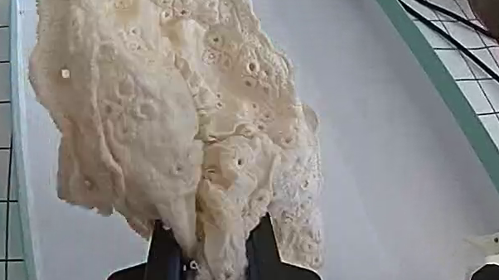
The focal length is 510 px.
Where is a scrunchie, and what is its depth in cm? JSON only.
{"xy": [176, 100], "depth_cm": 10.7}
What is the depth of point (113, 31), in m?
0.108
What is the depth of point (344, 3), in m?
0.336
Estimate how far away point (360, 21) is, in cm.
32.6
